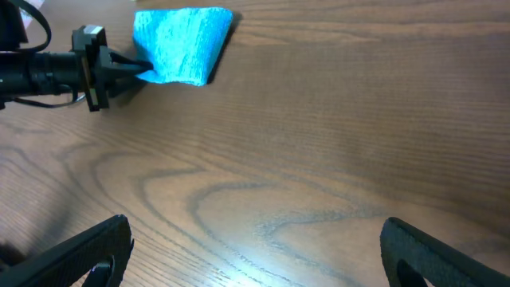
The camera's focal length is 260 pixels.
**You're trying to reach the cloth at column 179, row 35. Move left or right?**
left

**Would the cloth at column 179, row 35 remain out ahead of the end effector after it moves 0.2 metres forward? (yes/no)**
yes

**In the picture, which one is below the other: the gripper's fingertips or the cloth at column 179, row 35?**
the gripper's fingertips

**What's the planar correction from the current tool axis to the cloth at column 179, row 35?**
0.106 metres left; 0.058 metres up

